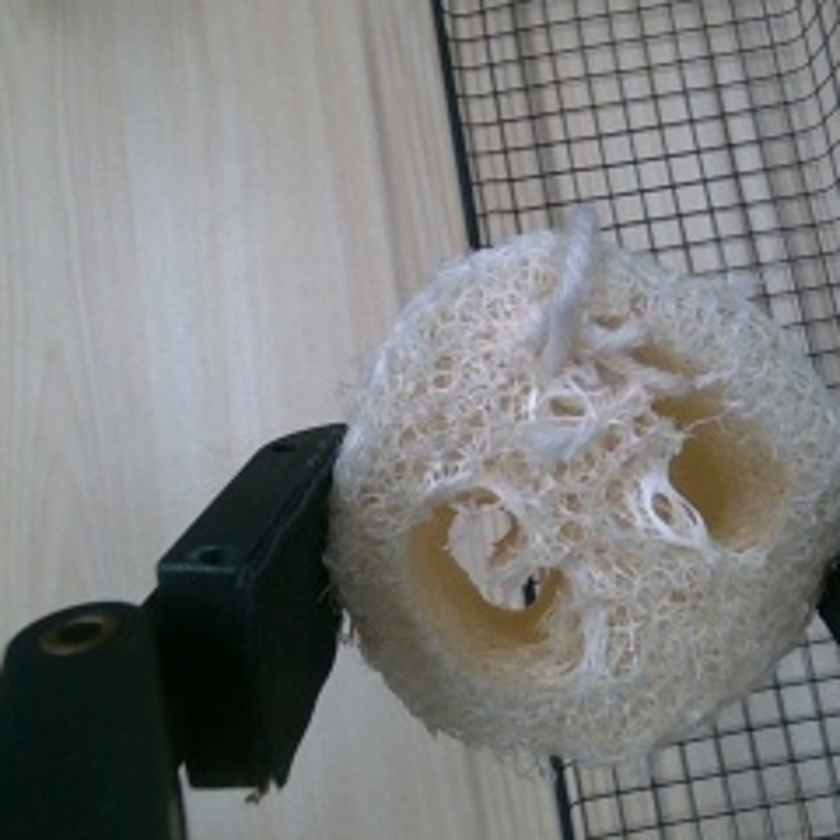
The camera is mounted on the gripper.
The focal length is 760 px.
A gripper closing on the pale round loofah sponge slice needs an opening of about 2.0 inches.
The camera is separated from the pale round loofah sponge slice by 2.8 inches.
